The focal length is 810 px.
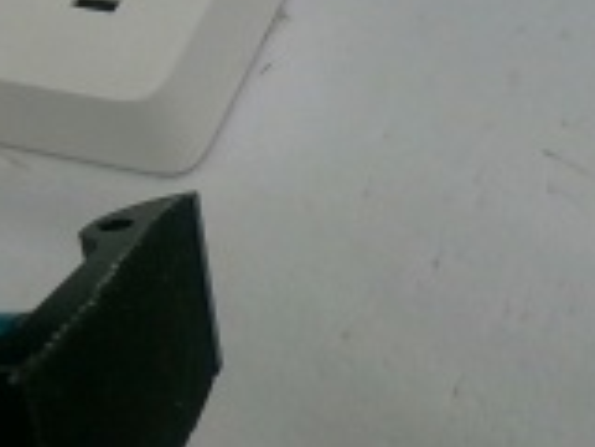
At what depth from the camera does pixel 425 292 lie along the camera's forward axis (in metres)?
0.189

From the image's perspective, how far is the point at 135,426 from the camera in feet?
0.296

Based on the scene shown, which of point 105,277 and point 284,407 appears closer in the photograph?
point 105,277

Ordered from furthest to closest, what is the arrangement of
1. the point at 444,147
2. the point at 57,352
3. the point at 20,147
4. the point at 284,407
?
the point at 20,147, the point at 444,147, the point at 284,407, the point at 57,352

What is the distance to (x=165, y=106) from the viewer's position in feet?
0.667

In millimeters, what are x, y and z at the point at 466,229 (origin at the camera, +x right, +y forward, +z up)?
(42, 196, -1)

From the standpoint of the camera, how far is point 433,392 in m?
0.174

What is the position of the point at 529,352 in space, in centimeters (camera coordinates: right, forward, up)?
(5.2, 17.5, -2.9)

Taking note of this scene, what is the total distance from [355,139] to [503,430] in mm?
89

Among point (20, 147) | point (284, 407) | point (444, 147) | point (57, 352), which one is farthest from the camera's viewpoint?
point (20, 147)

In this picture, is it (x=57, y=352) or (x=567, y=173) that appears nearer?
(x=57, y=352)

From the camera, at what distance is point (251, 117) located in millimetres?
229

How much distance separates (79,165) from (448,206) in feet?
0.324

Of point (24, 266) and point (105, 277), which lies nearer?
point (105, 277)

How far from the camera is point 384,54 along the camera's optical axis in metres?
0.233

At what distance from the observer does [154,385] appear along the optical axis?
0.313ft

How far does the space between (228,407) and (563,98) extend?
0.118 m

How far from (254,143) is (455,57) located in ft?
0.200

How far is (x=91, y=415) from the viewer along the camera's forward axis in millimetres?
82

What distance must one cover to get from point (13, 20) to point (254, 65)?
61 millimetres

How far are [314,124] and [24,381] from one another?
158 millimetres

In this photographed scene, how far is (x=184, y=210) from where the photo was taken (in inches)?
4.22

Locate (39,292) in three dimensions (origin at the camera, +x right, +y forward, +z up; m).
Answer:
(-0.061, 0.210, -0.017)
